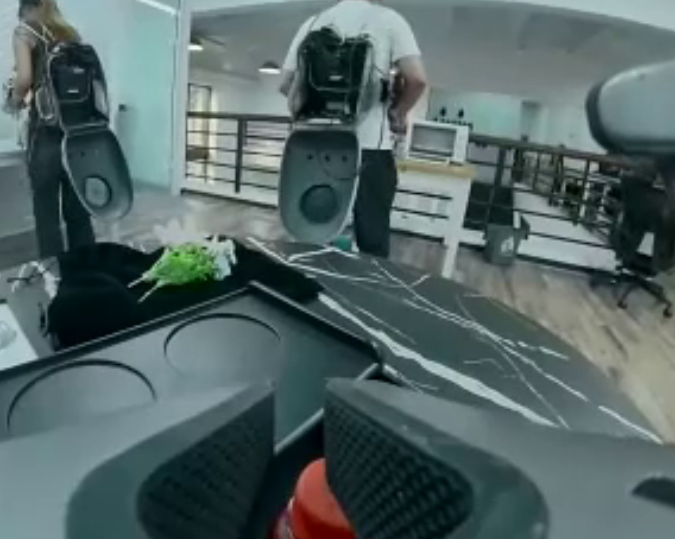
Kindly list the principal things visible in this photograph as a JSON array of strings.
["gripper jaws", "red object", "dark tray", "black marble-patterned table", "black fabric-like item", "green sprig", "two people wearing black backpack-style equipment", "railing", "white microwave-like appliance", "bin", "office chair", "wooden floor"]

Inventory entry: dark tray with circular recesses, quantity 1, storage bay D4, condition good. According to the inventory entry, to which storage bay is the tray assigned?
The tray is assigned to storage bay D4.

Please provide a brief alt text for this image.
Gripper above a red object at a dark table

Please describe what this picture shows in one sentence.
A gripper is positioned over a red object beside a dark tray on a round, marble-patterned table, while two people wearing black backpack-style equipment stand in the background of a room with a wooden floor.

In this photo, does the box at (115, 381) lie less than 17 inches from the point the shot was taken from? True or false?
True

